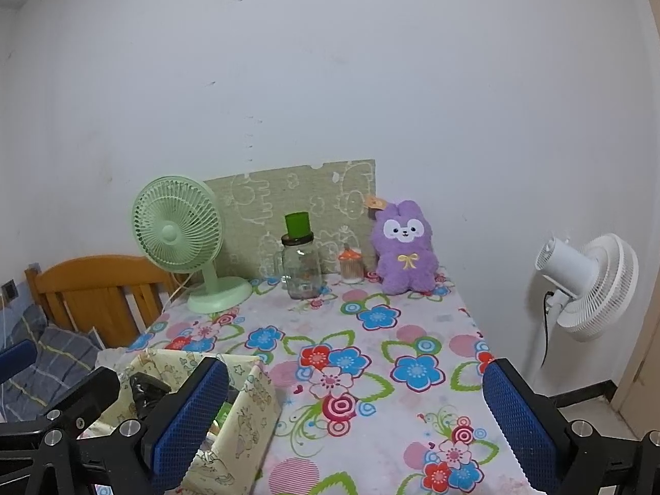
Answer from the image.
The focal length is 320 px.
Question: I'd like the distance from the camera to the purple plush bunny seen at (401, 237).
Answer: Its depth is about 68.5 centimetres.

Question: Width of the purple plush bunny seen at (401, 237) please.
Answer: That'd be about 12.2 centimetres.

Question: Report the depth value at the green desk fan seen at (177, 218).
Answer: Its depth is about 54.7 centimetres.

